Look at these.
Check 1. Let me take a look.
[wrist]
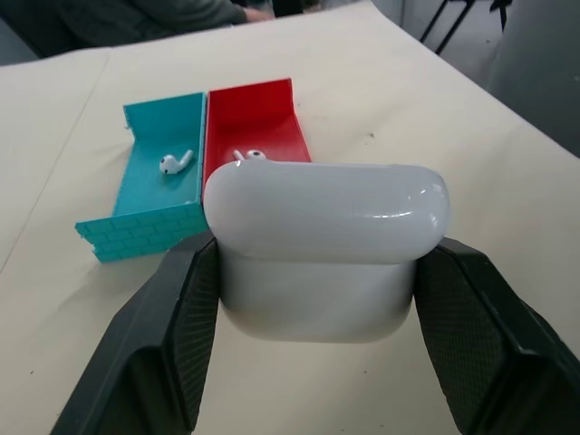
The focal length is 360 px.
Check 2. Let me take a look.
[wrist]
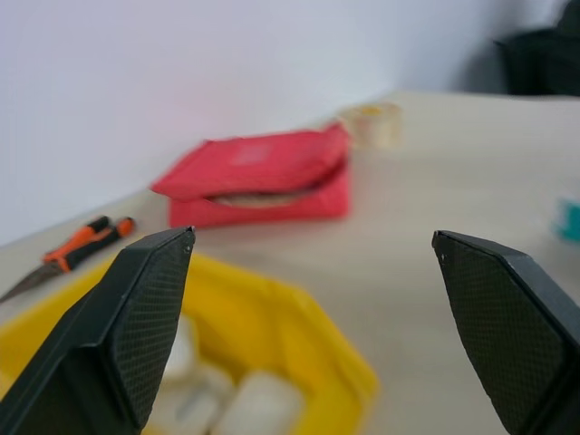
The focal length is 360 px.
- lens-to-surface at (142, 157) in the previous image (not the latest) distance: 35.3 cm
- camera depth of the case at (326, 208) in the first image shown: 7.6 cm
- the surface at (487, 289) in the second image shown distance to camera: 7.6 cm
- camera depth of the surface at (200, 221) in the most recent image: 45.7 cm
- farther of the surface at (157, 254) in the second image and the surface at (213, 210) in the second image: the surface at (213, 210) in the second image
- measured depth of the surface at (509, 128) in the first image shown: 32.8 cm
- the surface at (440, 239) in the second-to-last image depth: 8.0 cm
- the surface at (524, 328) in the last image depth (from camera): 6.5 cm
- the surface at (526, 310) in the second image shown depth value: 6.4 cm
